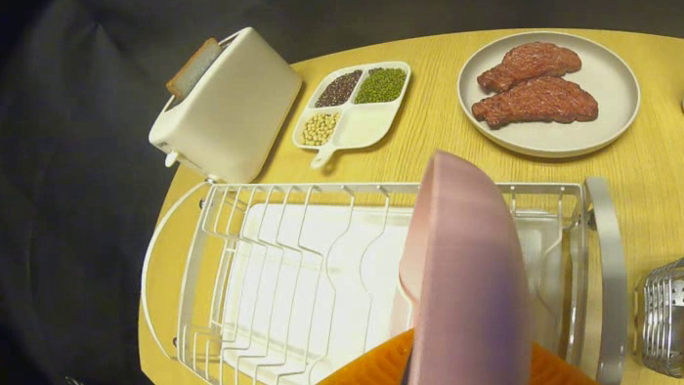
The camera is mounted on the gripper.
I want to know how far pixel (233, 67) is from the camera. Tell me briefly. Somewhere near 41.4 centimetres.
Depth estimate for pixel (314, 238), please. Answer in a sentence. The camera is 34.8 centimetres from pixel (314, 238).
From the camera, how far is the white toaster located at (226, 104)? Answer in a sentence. It's roughly 41.2 centimetres from the lens.
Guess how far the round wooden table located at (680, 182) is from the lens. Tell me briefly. Looks like 16.5 centimetres.
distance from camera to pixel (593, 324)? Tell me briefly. 16.7 centimetres.
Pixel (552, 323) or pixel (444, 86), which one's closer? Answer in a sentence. Pretty sure it's pixel (552, 323).
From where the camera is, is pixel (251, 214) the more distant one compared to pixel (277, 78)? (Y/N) N.
